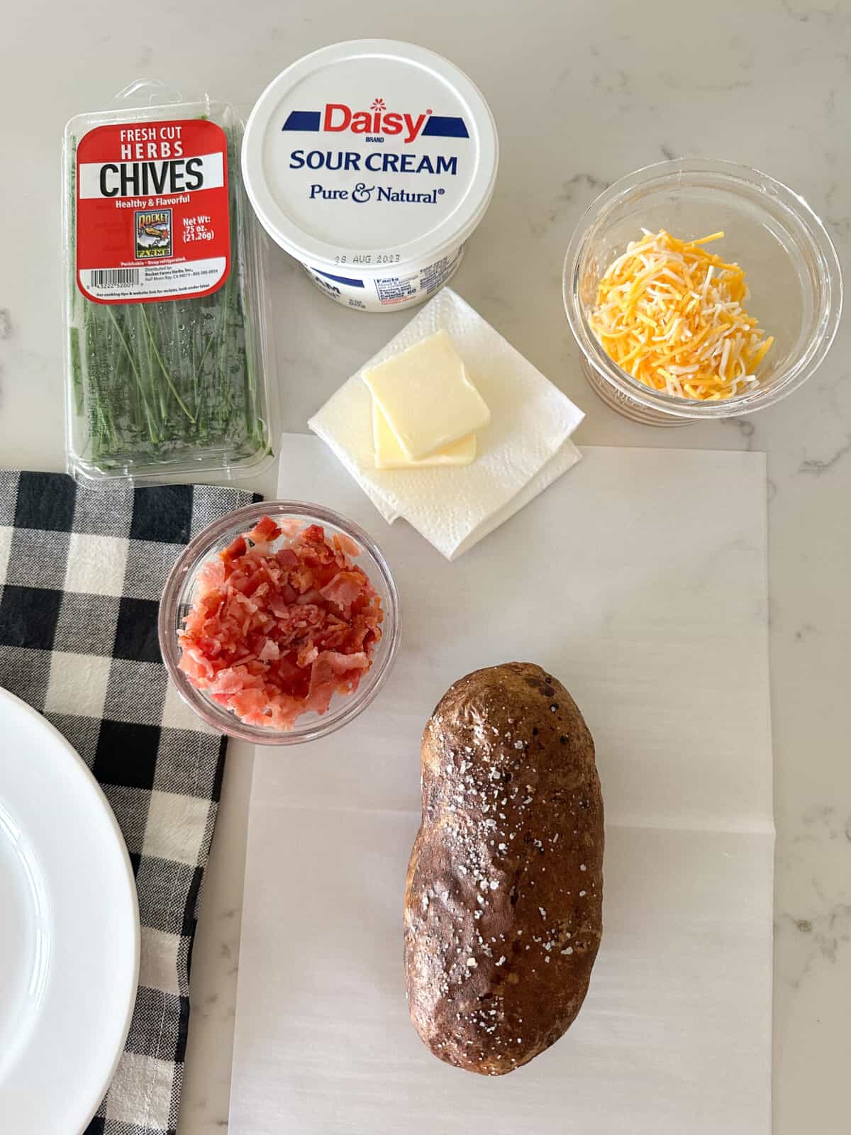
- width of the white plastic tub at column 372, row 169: 115 millimeters
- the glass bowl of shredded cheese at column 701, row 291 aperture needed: 115 millimeters
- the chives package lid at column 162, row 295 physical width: 91 millimeters
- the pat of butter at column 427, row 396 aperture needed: 47 millimeters
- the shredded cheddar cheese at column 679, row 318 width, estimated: 79 millimeters
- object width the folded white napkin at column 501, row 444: 107 millimeters
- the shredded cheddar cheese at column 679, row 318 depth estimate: 487 millimeters
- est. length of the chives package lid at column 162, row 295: 180 millimeters
